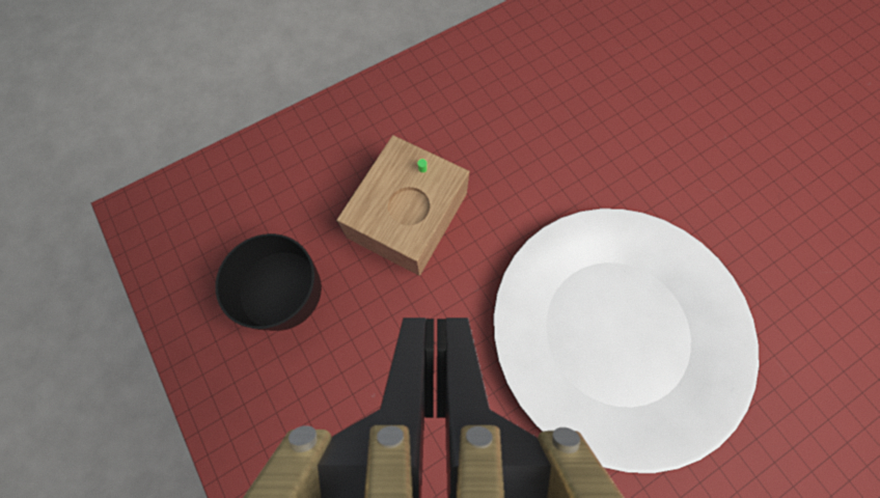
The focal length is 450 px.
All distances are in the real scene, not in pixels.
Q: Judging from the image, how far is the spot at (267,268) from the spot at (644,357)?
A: About 325 mm
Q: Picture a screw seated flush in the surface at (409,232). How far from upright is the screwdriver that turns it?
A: About 0 degrees
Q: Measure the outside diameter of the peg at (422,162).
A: About 7 mm
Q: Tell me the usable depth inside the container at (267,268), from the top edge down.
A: About 34 mm
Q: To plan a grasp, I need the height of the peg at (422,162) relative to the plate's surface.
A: About 10 mm
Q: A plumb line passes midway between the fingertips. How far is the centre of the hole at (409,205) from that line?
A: About 139 mm
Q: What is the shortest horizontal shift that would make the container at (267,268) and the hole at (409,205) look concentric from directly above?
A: About 127 mm
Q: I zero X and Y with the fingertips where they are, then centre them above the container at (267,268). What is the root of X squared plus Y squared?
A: About 156 mm
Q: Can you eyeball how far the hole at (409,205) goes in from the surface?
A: About 6 mm
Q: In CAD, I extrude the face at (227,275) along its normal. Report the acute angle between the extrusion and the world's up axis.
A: About 85 degrees
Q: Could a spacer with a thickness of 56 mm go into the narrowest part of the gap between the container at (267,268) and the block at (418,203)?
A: Nope
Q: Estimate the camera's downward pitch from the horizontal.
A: About 71 degrees
